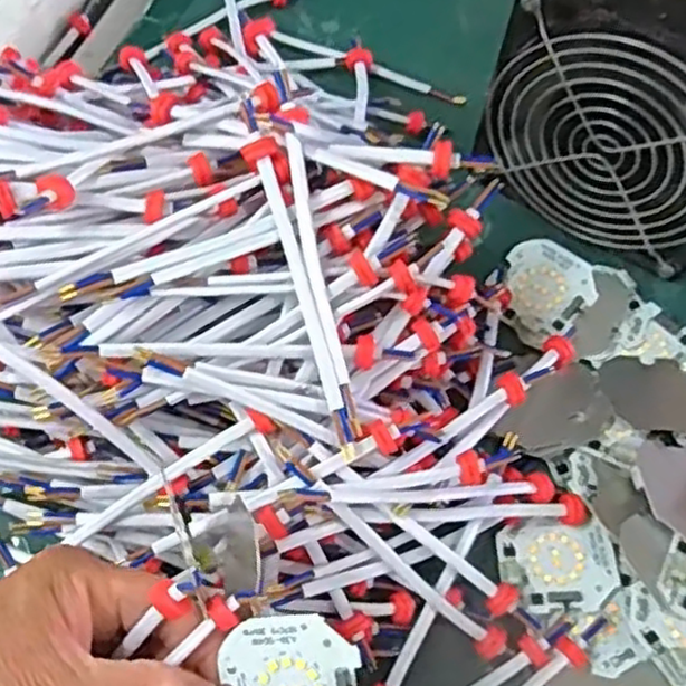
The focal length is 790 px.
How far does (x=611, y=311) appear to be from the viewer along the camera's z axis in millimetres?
398

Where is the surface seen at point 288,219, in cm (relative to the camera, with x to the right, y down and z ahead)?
(-2.2, -4.7, 31.0)

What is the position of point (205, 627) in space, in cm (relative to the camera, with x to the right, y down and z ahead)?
(-4.6, 9.4, 25.3)

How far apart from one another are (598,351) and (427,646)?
0.162 metres

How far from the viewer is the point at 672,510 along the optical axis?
33.7 centimetres

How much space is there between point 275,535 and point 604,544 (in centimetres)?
14.4

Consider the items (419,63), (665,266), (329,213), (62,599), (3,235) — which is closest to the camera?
(62,599)

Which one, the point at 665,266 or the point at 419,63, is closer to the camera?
the point at 665,266

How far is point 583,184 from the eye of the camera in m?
0.392

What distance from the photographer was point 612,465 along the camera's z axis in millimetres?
352

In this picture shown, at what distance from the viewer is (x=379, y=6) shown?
0.497m

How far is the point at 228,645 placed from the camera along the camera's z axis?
25.2cm

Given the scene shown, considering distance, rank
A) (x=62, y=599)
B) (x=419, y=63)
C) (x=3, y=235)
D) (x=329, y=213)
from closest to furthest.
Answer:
1. (x=62, y=599)
2. (x=3, y=235)
3. (x=329, y=213)
4. (x=419, y=63)

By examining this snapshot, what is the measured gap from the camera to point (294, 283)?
307 mm

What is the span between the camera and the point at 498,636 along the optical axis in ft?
1.039

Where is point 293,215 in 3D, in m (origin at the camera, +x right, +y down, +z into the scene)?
(-0.020, -0.049, 0.311)

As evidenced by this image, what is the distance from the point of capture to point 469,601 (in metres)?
0.327

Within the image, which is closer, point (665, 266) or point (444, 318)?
point (444, 318)

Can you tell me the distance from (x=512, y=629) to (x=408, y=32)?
34.1 centimetres

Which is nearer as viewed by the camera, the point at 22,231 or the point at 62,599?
the point at 62,599

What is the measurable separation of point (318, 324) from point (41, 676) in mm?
156

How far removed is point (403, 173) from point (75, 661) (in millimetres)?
212

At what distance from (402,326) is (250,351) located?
0.208 feet
